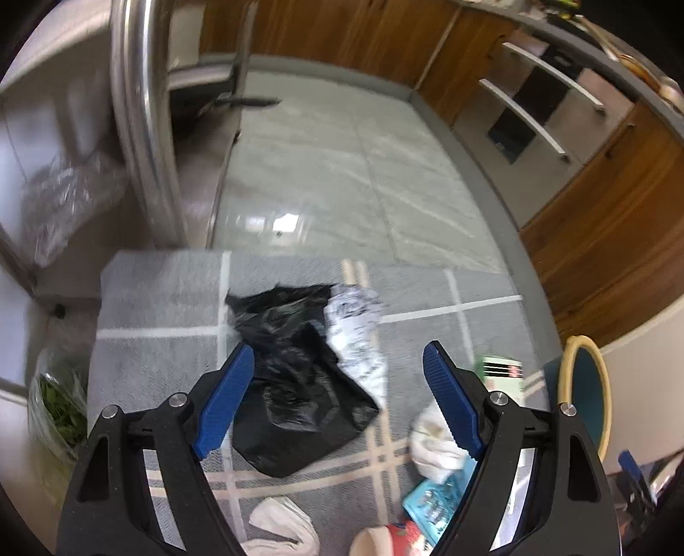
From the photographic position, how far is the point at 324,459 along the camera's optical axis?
0.17 m

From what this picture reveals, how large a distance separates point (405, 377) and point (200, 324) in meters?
0.18

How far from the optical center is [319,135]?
78.2cm

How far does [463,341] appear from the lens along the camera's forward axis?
26.0 cm

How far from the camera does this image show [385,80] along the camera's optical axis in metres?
1.13

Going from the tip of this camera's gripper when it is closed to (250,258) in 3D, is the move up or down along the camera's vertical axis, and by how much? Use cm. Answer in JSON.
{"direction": "up", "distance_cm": 5.5}

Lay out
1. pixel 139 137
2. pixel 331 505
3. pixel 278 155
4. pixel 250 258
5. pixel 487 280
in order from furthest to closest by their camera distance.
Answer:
pixel 278 155 > pixel 487 280 > pixel 250 258 > pixel 331 505 > pixel 139 137

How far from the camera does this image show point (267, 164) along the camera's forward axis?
0.64 metres

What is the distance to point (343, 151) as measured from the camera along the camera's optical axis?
2.533 ft

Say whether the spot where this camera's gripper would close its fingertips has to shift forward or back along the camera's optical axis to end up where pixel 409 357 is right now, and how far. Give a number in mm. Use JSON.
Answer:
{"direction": "forward", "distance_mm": 102}

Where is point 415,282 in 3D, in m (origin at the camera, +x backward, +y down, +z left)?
(-0.277, 0.002, -0.083)

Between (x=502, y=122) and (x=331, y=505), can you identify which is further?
(x=502, y=122)

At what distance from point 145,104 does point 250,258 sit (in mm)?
162

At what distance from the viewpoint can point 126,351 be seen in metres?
0.15

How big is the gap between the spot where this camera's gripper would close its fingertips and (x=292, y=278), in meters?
0.12

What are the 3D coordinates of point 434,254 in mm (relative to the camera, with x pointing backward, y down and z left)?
(-657, -68, -252)

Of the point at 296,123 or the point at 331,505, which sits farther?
the point at 296,123

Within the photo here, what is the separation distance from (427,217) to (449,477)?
2.230 ft

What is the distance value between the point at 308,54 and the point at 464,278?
4.432 ft

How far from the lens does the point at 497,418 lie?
6.0cm

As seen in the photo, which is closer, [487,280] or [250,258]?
[250,258]

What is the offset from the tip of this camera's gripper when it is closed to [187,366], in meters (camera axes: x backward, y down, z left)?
(-0.040, 0.031, 0.115)

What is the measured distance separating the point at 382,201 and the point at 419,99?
98.5 cm

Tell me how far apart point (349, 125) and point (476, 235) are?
615 mm

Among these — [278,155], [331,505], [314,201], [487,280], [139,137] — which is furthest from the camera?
[278,155]

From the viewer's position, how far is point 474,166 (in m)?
0.86

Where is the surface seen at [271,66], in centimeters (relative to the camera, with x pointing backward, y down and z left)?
(-98.4, -109.8, 34.4)
